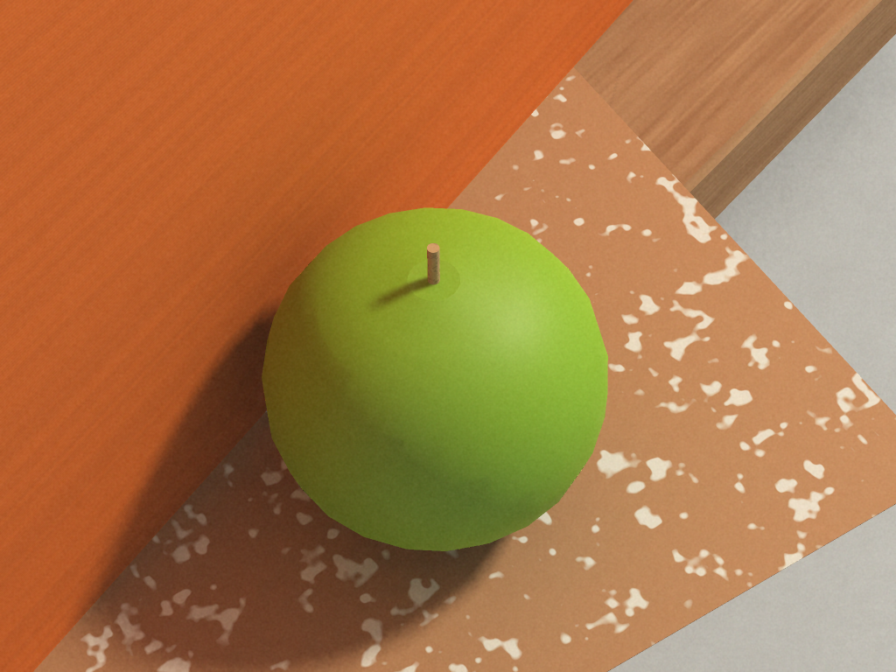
Depth-wise, of the spot at (x=643, y=404) and the spot at (x=211, y=161), the nearer is the spot at (x=211, y=161).
Relative to the camera, the spot at (x=574, y=16) sits at a depth of 481 millimeters.
The spot at (x=45, y=582) has a depth from the camera of 375 millimeters.
